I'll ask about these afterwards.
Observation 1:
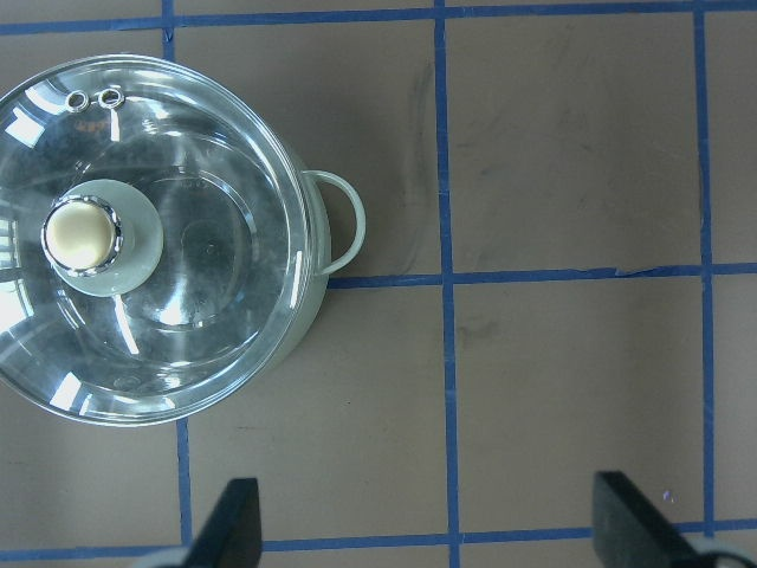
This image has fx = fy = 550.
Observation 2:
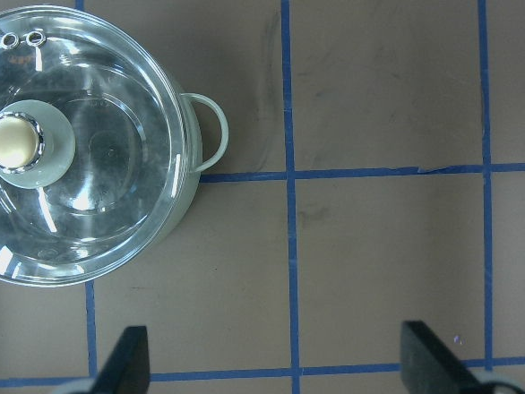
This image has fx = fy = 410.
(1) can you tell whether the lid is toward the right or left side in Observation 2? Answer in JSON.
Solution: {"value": "left"}
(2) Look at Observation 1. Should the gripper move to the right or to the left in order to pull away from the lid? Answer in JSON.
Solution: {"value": "right"}
